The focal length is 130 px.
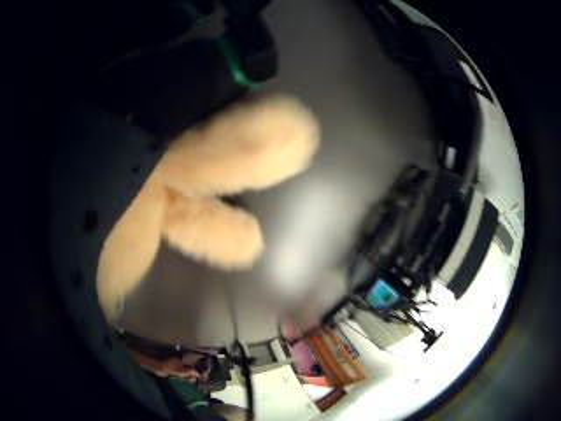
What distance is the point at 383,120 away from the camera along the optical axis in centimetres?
9.5

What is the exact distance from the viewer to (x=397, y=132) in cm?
11.0

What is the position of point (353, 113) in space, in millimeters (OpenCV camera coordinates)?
(51, -67, 80)

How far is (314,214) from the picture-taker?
0.315ft

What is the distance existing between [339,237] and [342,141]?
0.09m

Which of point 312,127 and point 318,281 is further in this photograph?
point 318,281

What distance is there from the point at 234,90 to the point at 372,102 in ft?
0.37

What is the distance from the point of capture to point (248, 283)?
0.09 m

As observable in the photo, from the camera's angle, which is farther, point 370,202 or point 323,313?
point 323,313

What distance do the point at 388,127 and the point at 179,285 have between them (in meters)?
0.23

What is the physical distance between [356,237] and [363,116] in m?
0.12

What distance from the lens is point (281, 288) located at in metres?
0.11

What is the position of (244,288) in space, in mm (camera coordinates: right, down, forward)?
(-33, 71, 95)

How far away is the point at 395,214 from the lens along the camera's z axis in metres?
0.12

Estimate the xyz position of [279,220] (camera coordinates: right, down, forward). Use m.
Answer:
(-0.003, 0.011, 0.086)

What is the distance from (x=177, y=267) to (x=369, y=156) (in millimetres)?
171

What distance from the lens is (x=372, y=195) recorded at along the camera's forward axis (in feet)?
0.40

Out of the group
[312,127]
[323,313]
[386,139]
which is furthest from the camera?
[323,313]

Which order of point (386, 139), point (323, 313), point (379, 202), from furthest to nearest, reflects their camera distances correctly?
1. point (323, 313)
2. point (379, 202)
3. point (386, 139)

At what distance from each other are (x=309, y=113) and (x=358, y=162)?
0.06m

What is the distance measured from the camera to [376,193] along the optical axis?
0.12 metres

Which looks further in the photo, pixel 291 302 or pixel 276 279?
pixel 291 302

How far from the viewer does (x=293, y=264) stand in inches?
4.18
